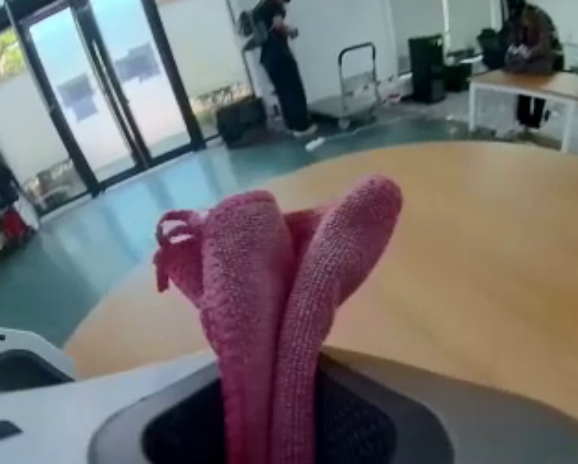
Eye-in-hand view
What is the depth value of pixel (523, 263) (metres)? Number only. 0.27
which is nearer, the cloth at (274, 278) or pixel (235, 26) cloth at (274, 278)
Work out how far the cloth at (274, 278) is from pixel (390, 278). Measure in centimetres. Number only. 25
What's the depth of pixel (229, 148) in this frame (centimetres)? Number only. 337
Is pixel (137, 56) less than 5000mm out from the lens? yes
